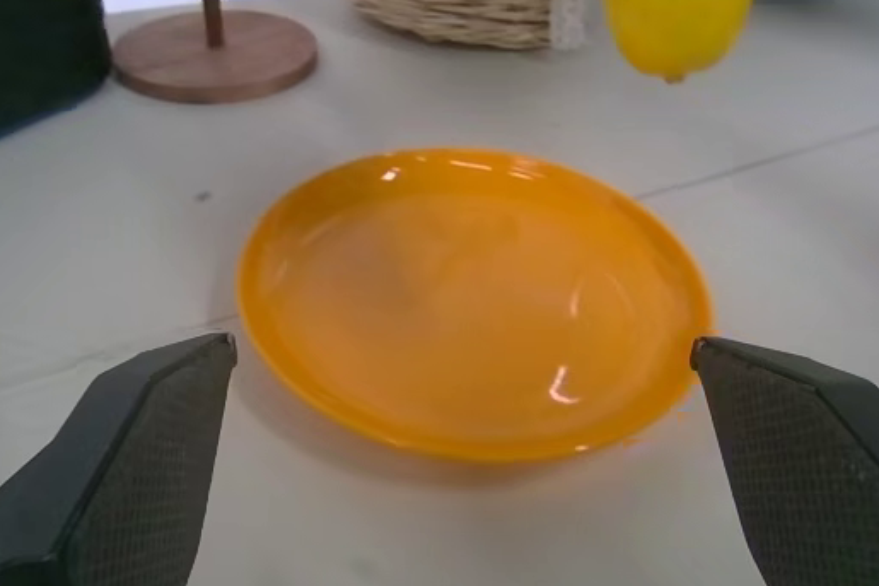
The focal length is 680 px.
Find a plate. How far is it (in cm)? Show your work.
Location: (478, 306)
Endpoints: (239, 305), (709, 305)
Size in the image = 709 - 239 = 470 px
True size ≈ 18.5 cm
Depth = focal length · true size / size in the image = 680 · 18.5 / 470 = 26.8 cm
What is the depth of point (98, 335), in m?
0.266
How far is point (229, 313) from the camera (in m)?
0.277
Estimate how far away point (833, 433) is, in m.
0.071
